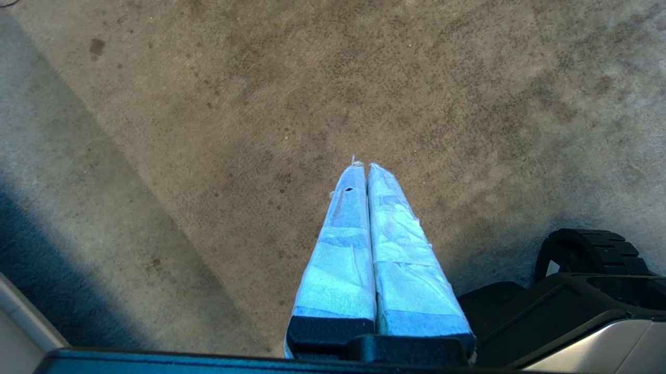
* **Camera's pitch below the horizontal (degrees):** 77
